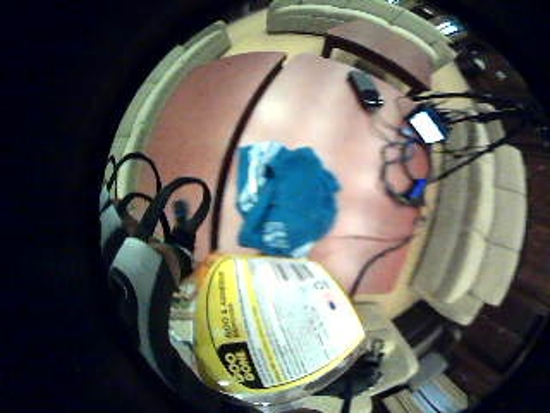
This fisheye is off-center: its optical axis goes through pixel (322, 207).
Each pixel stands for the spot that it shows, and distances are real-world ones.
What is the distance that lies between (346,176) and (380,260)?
281mm

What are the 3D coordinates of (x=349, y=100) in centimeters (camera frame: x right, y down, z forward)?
(7.9, -31.0, 32.3)

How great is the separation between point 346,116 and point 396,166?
0.200m

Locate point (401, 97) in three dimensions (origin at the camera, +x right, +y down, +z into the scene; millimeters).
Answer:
(283, -399, 345)

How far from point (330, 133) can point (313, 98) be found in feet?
0.388

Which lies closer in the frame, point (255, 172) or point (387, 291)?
point (255, 172)

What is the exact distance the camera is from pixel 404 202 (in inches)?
14.54

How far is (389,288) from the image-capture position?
0.435 m

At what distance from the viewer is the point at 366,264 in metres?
0.398

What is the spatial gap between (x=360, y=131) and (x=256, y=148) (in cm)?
26.7

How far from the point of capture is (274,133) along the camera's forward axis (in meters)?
0.305

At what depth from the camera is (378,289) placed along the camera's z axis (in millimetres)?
428

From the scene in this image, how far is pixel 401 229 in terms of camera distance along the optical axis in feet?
1.279

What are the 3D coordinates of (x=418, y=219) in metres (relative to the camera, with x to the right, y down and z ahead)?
(0.317, 0.037, 0.394)

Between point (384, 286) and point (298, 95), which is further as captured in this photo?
point (384, 286)

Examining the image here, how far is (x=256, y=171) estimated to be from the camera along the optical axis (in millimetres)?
292

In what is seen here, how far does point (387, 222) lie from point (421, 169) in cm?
21.9

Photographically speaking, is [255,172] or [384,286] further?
[384,286]

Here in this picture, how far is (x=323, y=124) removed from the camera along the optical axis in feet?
1.053

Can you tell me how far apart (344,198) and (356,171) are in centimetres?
7.8

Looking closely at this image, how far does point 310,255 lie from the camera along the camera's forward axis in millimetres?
368
